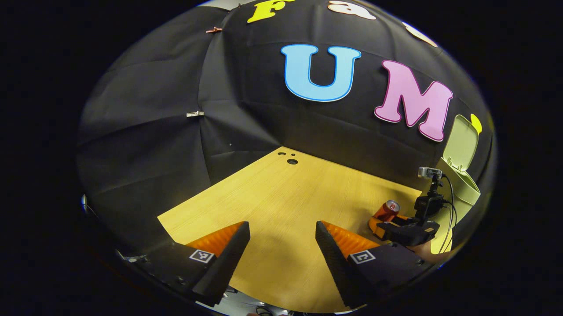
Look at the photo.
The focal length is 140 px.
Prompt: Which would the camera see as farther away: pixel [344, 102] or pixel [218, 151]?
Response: pixel [218, 151]

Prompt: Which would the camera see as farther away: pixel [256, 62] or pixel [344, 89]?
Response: pixel [256, 62]

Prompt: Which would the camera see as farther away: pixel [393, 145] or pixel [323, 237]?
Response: pixel [393, 145]

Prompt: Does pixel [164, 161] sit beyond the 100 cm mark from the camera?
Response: nope

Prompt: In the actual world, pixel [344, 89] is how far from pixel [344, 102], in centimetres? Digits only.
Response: 5.9

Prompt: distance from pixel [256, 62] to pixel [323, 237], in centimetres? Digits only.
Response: 77.7

